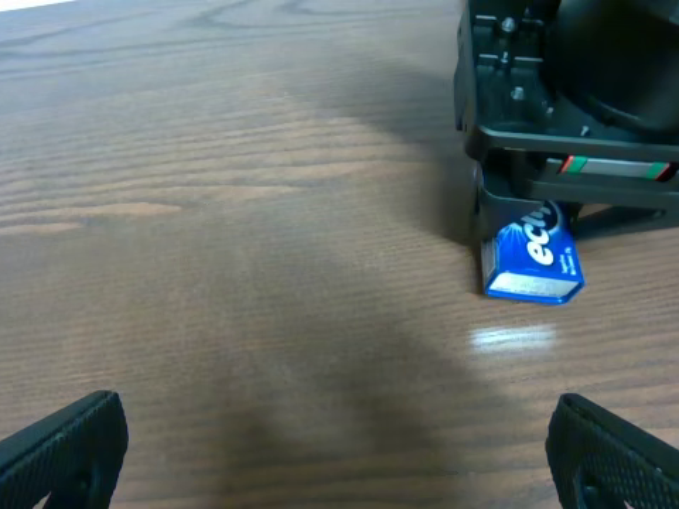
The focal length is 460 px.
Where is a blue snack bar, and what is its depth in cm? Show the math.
Position in the image: (529, 256)
Endpoints: (482, 275), (574, 247)
Size in pixels = √((574 - 482)² + (275 - 247)²) = 96 px
Real size ≈ 4.2 cm
Depth = focal length × real size / size in pixels = 460 × 4.2 / 96 = 20.1 cm
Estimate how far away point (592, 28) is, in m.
0.127
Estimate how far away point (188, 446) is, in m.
0.197
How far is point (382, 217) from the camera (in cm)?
26.7
